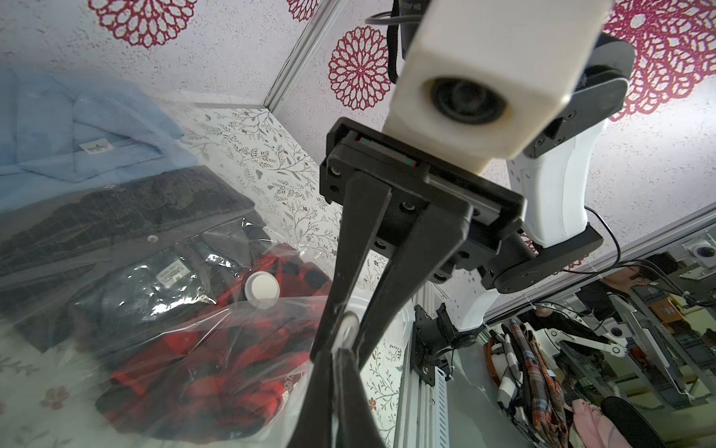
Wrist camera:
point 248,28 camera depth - 55.3 cm
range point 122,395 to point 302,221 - 37.3 cm
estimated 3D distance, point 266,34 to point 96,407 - 69.6 cm
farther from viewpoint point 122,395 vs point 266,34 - point 266,34
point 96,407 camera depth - 21.4 cm
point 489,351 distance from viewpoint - 77.7 cm
